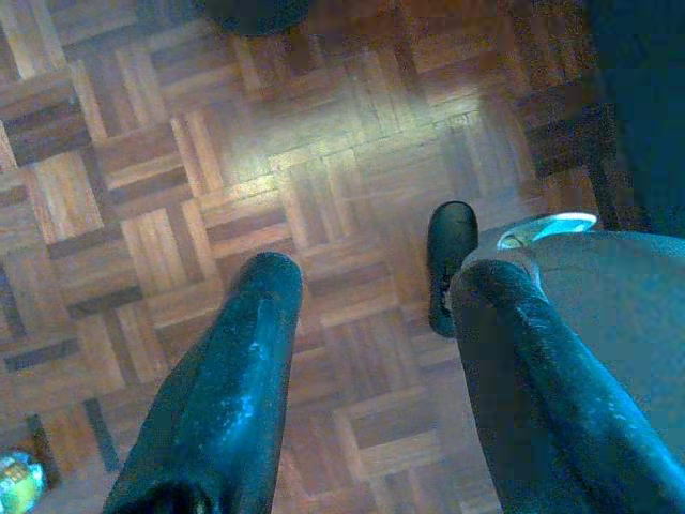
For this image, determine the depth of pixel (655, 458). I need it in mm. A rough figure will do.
52
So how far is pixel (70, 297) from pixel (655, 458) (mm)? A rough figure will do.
770
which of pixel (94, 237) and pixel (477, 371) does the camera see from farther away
pixel (94, 237)
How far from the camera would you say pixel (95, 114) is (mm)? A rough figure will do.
649
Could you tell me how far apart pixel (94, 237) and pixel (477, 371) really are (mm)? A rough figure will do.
706
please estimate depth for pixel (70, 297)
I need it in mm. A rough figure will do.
667
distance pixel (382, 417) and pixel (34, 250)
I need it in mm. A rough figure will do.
596
